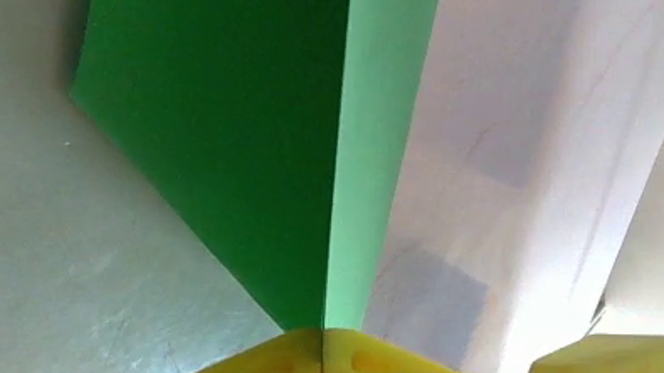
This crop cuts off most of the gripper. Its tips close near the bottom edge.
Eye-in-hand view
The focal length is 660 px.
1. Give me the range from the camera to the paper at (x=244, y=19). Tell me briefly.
The paper at (x=244, y=19) sits about 0.075 m away.
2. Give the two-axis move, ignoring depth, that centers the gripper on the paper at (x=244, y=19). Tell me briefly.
Move 0.009 m to the left and 0.049 m up.
